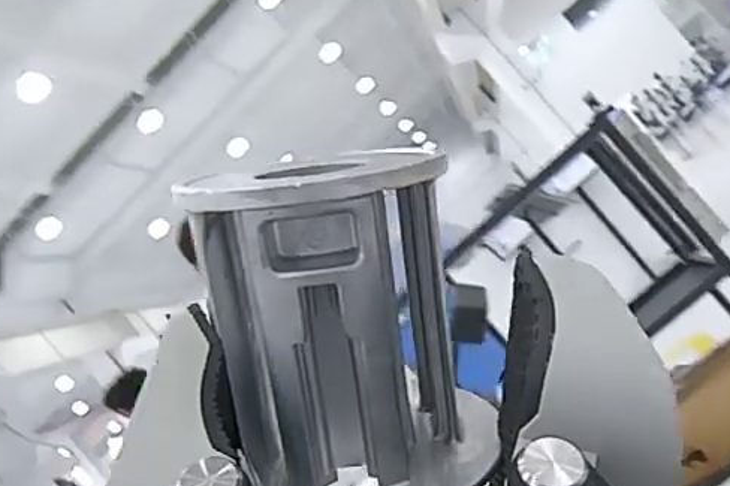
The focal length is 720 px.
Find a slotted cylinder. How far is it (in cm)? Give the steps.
Position in the image: (326, 337)
Endpoints: (227, 368), (451, 328)
Size in pixels = sqrt((451 - 227)^2 + (368 - 328)^2) = 228 px
True size: about 3.5 cm
Depth = focal length * true size / size in pixels = 720 * 3.5 / 228 = 11.1 cm
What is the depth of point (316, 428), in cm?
11.2
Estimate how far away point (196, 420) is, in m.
0.101
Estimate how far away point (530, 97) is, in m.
5.363
